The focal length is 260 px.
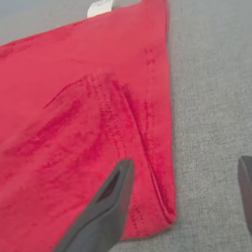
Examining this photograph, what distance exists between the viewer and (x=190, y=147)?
0.148 meters

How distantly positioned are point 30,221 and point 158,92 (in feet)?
0.372

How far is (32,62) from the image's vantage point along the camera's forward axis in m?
0.279

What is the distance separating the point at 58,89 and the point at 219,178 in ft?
0.500

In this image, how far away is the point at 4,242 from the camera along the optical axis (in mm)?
170

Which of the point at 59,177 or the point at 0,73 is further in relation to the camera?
the point at 0,73

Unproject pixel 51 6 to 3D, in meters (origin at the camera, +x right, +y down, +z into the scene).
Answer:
(-0.096, -0.159, 0.386)

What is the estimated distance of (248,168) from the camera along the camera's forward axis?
9.1 centimetres

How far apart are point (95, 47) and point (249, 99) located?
0.151 metres

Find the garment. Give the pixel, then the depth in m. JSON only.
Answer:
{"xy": [29, 142], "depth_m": 0.197}

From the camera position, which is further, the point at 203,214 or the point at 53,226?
the point at 53,226

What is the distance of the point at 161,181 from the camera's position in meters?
0.143

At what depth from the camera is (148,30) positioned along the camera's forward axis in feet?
0.749

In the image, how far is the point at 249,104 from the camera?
14.7 cm

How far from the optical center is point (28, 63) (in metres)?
0.282

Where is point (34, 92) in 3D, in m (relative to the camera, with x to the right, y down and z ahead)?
(-0.075, -0.028, 0.244)

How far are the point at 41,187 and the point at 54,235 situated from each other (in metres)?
0.032

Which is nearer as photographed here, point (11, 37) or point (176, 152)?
point (176, 152)
